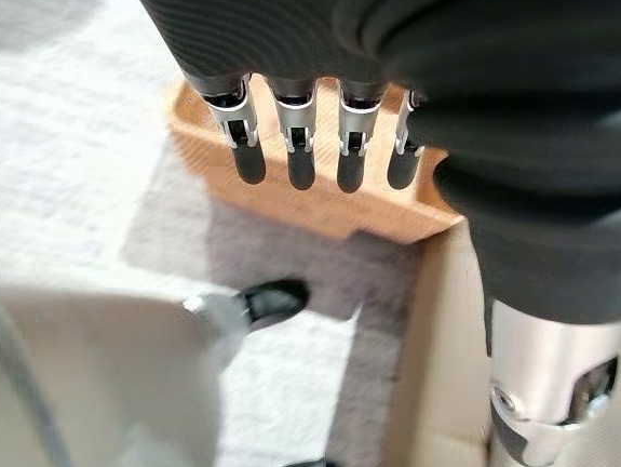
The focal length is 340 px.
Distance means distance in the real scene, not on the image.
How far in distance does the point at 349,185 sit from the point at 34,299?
155 mm

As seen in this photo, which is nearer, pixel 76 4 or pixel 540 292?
pixel 540 292

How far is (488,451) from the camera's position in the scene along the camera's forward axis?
1.146 ft

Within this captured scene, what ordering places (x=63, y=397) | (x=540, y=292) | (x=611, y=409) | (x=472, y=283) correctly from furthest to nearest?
(x=472, y=283), (x=611, y=409), (x=63, y=397), (x=540, y=292)

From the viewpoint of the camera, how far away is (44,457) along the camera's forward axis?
11.8 centimetres

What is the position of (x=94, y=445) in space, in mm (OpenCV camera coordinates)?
(-91, 89, 140)

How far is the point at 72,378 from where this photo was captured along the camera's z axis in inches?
5.49

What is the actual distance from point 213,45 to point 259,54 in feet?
0.035

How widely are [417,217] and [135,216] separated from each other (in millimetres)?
433

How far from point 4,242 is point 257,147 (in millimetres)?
549

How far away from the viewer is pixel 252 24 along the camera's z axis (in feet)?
0.235

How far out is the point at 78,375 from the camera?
0.144 metres

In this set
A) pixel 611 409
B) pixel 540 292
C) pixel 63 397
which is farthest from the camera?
pixel 611 409

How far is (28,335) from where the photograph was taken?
128mm

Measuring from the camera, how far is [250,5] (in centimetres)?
6.7

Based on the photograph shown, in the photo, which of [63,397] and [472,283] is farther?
[472,283]

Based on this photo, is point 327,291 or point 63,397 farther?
point 327,291

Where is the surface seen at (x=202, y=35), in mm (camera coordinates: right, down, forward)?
(-24, -43, 78)

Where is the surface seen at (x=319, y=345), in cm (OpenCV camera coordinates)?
(1.5, 19.0, 56.1)

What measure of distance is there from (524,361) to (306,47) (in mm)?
81

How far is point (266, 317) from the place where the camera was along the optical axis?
53.4cm

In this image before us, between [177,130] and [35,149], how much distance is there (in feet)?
1.119

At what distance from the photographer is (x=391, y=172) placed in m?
0.175
